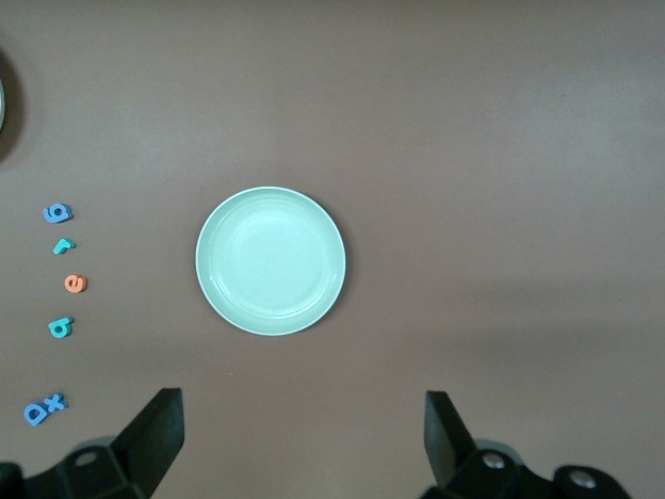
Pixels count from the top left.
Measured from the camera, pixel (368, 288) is 22.4 in away.
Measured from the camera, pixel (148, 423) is 4.8 in away.
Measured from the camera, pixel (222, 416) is 23.7 in away.
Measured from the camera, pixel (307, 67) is 21.1 in away.
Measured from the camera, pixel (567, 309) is 22.1 in away.
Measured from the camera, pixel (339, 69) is 21.0 in away.
